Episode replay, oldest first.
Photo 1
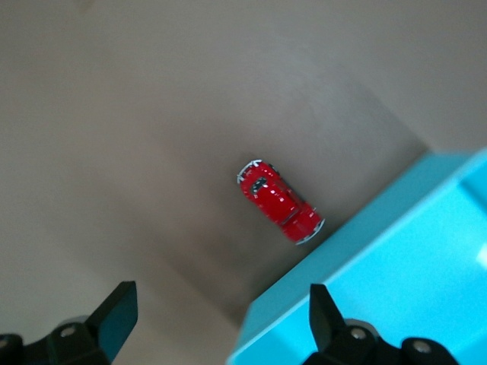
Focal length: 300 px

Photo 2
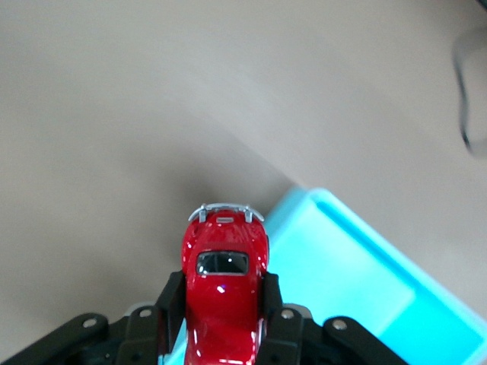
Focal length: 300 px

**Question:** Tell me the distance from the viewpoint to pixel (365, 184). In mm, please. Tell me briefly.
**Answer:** The camera is separated from pixel (365, 184) by 363 millimeters.

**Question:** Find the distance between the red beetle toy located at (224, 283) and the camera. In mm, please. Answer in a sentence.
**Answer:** Measured from the camera, the red beetle toy located at (224, 283) is 135 millimeters away.

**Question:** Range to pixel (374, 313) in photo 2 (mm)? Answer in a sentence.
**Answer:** From the lens, pixel (374, 313) in photo 2 is about 389 millimeters away.

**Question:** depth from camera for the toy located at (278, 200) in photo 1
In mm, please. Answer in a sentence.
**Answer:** The z-distance from the camera to the toy located at (278, 200) in photo 1 is 325 millimeters.

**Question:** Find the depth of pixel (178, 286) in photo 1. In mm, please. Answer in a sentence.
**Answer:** Seen from the camera, pixel (178, 286) in photo 1 lies at a depth of 403 millimeters.

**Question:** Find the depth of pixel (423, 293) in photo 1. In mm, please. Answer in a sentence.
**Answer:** From the lens, pixel (423, 293) in photo 1 is about 360 millimeters away.

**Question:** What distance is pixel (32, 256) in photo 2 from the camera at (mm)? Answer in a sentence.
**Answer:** Seen from the camera, pixel (32, 256) in photo 2 lies at a depth of 358 millimeters.

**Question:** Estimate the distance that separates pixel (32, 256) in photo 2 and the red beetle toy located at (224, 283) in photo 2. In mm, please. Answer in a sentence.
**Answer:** Going straight from pixel (32, 256) in photo 2 to the red beetle toy located at (224, 283) in photo 2 covers 339 millimeters.

